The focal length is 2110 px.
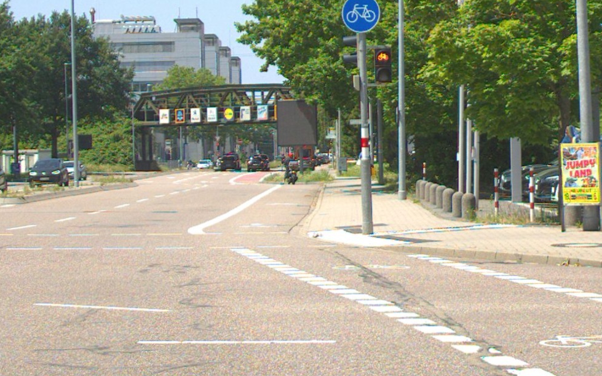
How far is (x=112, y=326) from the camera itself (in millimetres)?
16372

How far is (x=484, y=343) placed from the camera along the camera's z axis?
14.9 meters

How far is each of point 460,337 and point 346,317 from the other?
75.8 inches

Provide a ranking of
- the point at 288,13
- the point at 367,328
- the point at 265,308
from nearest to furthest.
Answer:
the point at 367,328
the point at 265,308
the point at 288,13

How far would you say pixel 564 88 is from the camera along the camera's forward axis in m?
34.8

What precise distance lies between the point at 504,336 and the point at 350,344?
4.18ft

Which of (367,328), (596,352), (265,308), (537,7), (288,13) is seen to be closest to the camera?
(596,352)

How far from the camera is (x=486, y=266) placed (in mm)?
23834

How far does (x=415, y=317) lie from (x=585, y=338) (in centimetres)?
207

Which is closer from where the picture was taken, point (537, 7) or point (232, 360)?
point (232, 360)

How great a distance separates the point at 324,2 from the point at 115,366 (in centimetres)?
5079

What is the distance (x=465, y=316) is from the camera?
55.6 ft

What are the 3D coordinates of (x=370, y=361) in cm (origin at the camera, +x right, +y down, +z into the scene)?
(45, 112, 1366)

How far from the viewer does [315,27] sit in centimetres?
6698

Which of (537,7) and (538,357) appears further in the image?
(537,7)

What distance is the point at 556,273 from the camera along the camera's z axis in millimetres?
22696

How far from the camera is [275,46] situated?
6809 centimetres

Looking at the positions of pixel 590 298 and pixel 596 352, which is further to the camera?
pixel 590 298

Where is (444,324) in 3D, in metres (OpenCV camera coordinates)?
(1.10, 1.05, 16.20)

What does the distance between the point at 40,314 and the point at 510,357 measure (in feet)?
16.8

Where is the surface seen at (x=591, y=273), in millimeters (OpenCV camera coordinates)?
(3165, 924, 22912)

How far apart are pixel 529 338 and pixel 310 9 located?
52016mm

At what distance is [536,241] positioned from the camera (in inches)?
1082
